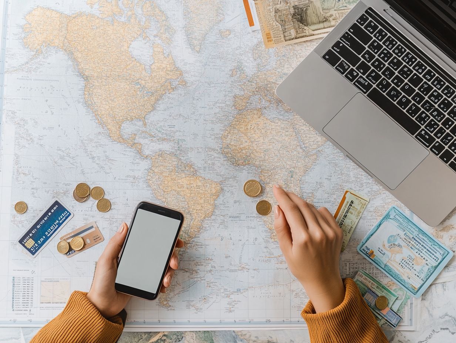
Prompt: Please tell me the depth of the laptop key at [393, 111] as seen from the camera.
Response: 679 mm

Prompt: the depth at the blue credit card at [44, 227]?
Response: 716 mm

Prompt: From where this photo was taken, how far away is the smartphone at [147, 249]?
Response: 687 mm

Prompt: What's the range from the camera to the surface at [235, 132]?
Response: 728 mm

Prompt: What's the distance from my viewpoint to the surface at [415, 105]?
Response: 676 mm

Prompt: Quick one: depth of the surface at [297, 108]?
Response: 700 mm

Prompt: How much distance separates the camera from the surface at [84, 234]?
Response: 714 mm

